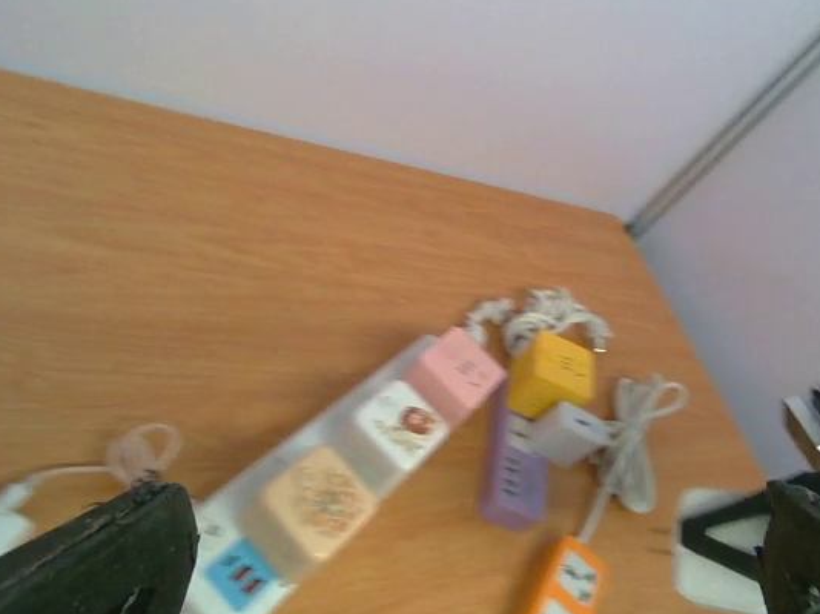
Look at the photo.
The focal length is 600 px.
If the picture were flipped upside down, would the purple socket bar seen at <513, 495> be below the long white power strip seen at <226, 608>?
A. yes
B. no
A
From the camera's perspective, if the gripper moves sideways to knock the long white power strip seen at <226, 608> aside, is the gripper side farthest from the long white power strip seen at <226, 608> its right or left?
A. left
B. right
B
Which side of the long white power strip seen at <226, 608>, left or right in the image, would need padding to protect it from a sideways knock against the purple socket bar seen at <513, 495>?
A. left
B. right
B
